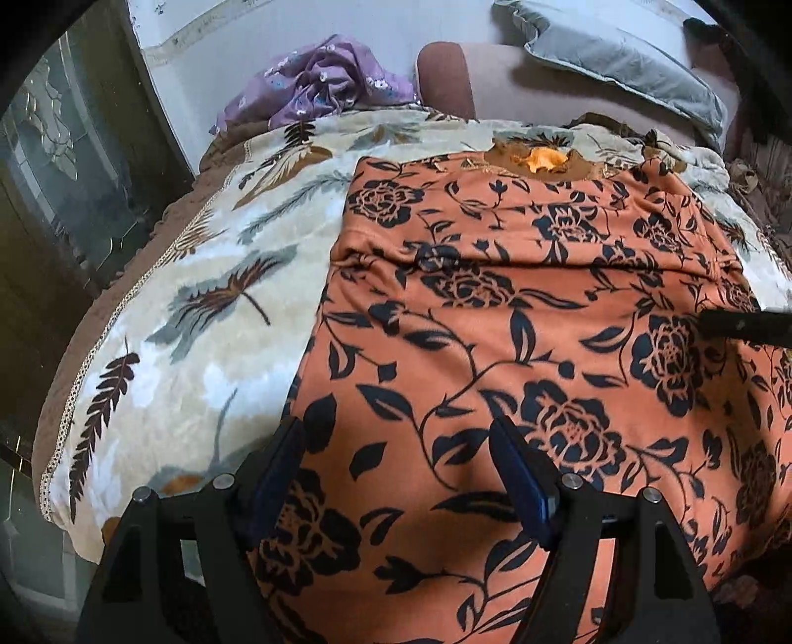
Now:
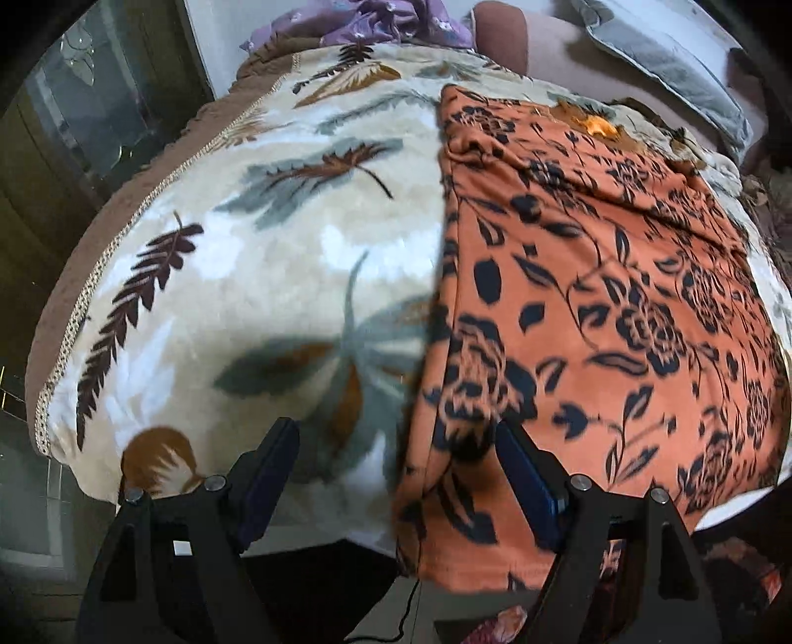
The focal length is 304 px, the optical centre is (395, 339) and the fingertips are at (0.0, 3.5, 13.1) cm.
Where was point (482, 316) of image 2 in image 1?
[303, 466]
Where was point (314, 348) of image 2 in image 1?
[189, 479]
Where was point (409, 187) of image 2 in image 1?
[286, 308]
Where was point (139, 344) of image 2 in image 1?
[102, 452]
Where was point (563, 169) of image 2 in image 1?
[459, 247]
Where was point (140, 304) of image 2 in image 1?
[102, 419]
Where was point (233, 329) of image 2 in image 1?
[147, 454]
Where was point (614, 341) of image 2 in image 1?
[483, 477]
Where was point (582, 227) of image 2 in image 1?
[451, 332]
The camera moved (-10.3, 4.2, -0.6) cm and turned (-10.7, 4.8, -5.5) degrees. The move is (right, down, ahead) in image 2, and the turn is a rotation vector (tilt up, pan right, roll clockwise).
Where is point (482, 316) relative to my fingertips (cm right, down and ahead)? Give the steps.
Same point in image 1: (303, 466)
Lens distortion: small
Without the rotation = (303, 466) rotated by (10.7, -4.8, 5.5) degrees = (271, 396)
Shift in x = 271 − 482 = -211 px
Pixels from centre = 271 − 395 = -124 px
Depth = (focal length × move right − pixels from centre × move ahead) ÷ shift = (304 × (-10.3) − (-124) × (-0.6)) ÷ (-211) = (-3131.2 − 74.4) ÷ (-211) = -3205.6 ÷ (-211) = 15.2 cm
Right of the camera ≈ 4.5 cm
Down from the camera ≈ -1.2 cm
From the fingertips = (right, down, depth) − fingertips = (4.5, -1.2, 15.2) − (0.0, 3.5, 13.1) = (4.5, -4.7, 2.1) cm
Would the fingertips close on that exact spot? no
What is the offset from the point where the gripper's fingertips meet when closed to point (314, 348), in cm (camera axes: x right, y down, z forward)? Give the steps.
Same point in image 1: (189, 479)
Lens distortion: too large to triangulate
Depth by eye ≈ 14.8 cm
Right of the camera ≈ -4.1 cm
Down from the camera ≈ 0.5 cm
From the fingertips = (right, down, depth) − fingertips = (-4.1, 0.5, 14.8) − (0.0, 3.5, 13.1) = (-4.1, -3.0, 1.7) cm
Would the fingertips close on that exact spot? no
